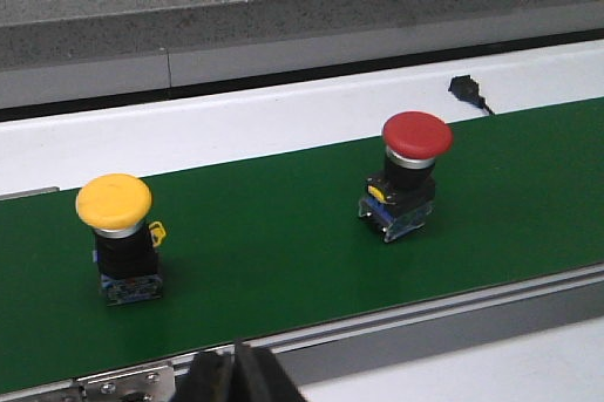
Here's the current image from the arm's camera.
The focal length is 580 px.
The red mushroom-capped button near (418, 135) gets reached by a sideways scan starting at the image centre if the scan goes which way, left or right?
right
If this photo were printed on thin paper and viewed through the back against a light, would the yellow mushroom-capped button near (113, 202) appear to the right or left of the red mushroom-capped button near (418, 135)?
right
Measuring in pixels up from the bottom edge of the photo, is the yellow mushroom-capped button near (113, 202) at a lesser height than the red mushroom-capped button near (418, 135)?
yes
